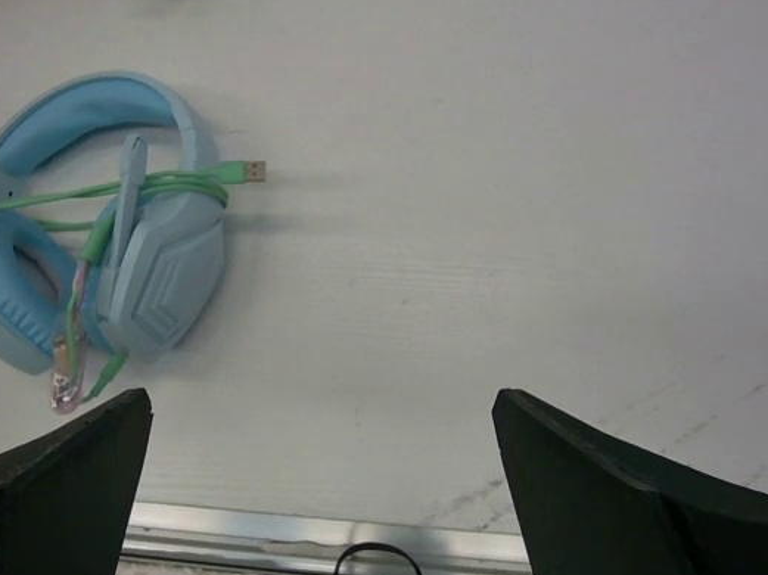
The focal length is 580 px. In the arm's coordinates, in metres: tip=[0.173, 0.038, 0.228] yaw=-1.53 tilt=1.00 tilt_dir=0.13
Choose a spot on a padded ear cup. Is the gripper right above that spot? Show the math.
Padded ear cup: pixel (0, 242)
Going straight down, the gripper lands at: (374, 397)
Gap right in the picture ≈ -0.219 m
Gap up in the picture ≈ 0.095 m
Picture right, in the arm's axes = (cos(yaw), sin(yaw)) = (cos(-1.53), sin(-1.53)) = (0.041, -0.999)
Picture up, in the arm's axes = (-sin(yaw), cos(yaw)) = (0.999, 0.041)
Move = gap right × picture right + gap up × picture up = -0.219 × (0.041, -0.999) + 0.095 × (0.999, 0.041) = (0.086, 0.223) m
New position = tip + move = (0.173, 0.038) + (0.086, 0.223) = (0.259, 0.261) m
Distance to move = √(0.086² + 0.223²) = 0.239 m
Lined up (within 0.02 m)? 0.239 ≥ 0.02, so no
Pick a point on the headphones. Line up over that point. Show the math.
Headphones: pixel (145, 273)
Going straight down, the gripper lands at: (374, 397)
Gap right in the picture ≈ -0.124 m
Gap up in the picture ≈ 0.071 m
Picture right, in the arm's axes = (cos(yaw), sin(yaw)) = (cos(-1.53), sin(-1.53)) = (0.041, -0.999)
Picture up, in the arm's axes = (-sin(yaw), cos(yaw)) = (0.999, 0.041)
Move = gap right × picture right + gap up × picture up = -0.124 × (0.041, -0.999) + 0.071 × (0.999, 0.041) = (0.066, 0.127) m
New position = tip + move = (0.173, 0.038) + (0.066, 0.127) = (0.239, 0.165) m
Distance to move = √(0.066² + 0.127²) = 0.143 m
Lined up to begin with (within 0.02 m)? 0.143 ≥ 0.02, so no
